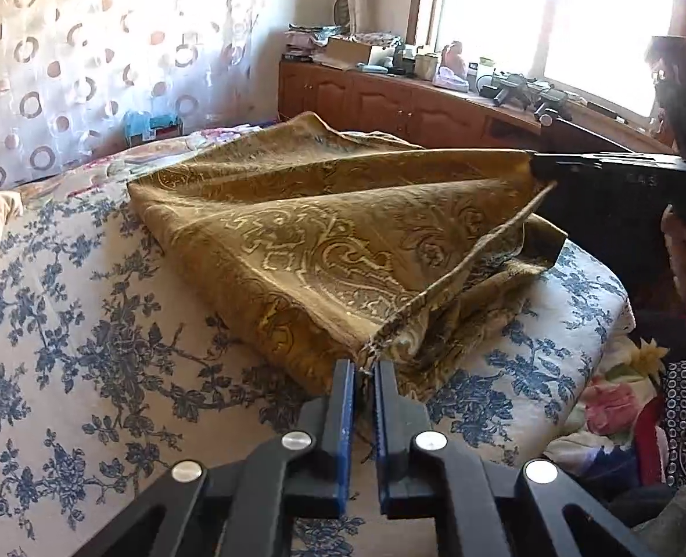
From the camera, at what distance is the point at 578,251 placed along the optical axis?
32.9 centimetres

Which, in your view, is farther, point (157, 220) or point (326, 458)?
point (157, 220)

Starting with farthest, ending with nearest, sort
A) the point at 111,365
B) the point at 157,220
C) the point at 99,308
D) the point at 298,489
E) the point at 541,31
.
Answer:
1. the point at 541,31
2. the point at 157,220
3. the point at 99,308
4. the point at 111,365
5. the point at 298,489

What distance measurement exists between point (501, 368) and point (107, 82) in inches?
85.16

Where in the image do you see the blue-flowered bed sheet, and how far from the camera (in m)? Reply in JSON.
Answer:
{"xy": [79, 357], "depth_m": 0.183}

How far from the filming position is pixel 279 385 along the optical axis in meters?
0.190

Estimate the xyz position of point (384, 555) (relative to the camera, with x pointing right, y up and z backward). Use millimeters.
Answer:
(16, -120, -120)

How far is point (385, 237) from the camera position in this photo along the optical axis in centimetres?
19.5

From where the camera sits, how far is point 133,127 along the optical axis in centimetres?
159.5

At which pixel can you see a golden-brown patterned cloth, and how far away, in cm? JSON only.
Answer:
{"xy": [324, 241], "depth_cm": 18.8}

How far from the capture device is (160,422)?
0.162 meters

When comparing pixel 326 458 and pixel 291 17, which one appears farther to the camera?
pixel 291 17

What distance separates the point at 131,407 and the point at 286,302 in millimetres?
115

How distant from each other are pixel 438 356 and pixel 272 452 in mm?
147

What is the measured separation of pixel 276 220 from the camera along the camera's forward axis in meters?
0.193

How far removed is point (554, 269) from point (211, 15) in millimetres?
2177

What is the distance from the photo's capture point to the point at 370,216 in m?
0.200

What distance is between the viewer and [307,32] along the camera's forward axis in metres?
1.785

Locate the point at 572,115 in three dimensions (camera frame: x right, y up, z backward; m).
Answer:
(0.938, 0.685, -1.142)
